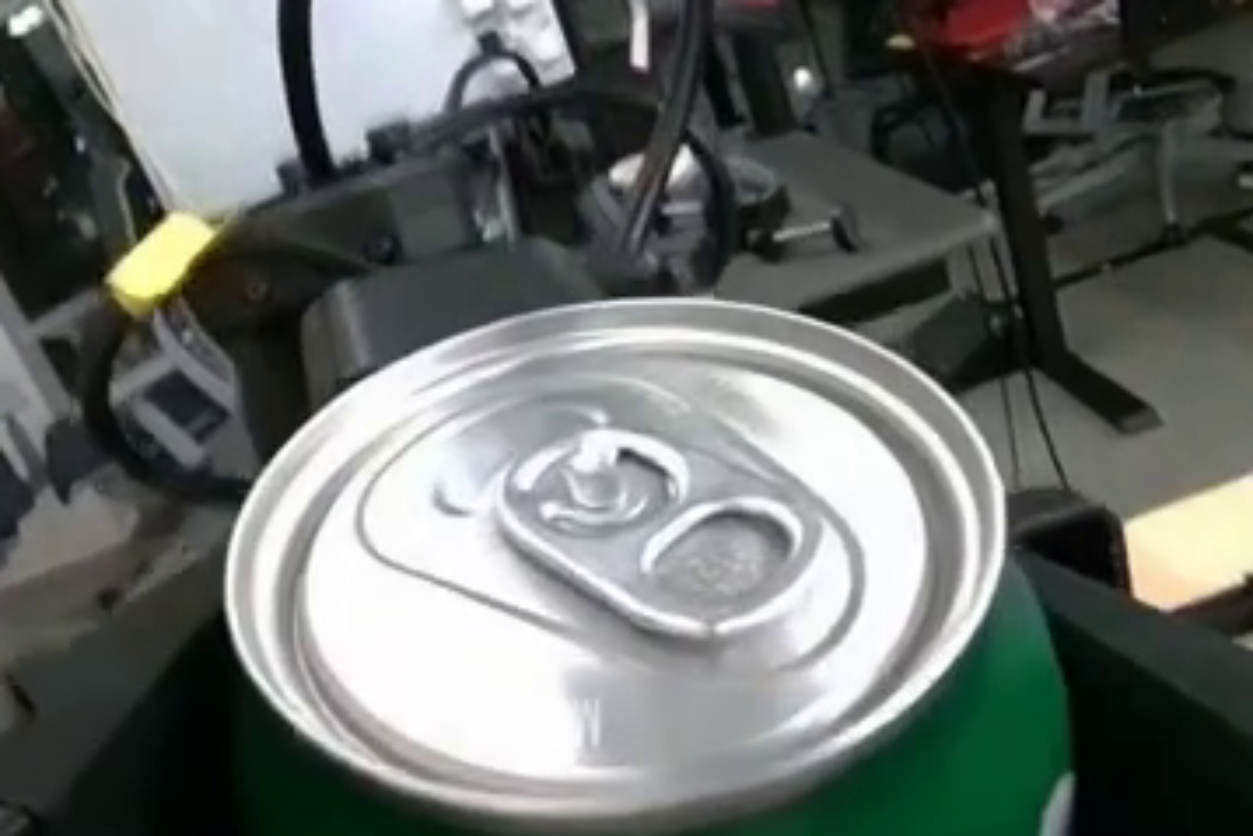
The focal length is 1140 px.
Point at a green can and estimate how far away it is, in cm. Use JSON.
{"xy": [652, 739], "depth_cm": 6.8}
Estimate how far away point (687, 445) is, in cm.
8.8
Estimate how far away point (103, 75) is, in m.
2.963
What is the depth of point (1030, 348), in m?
2.652
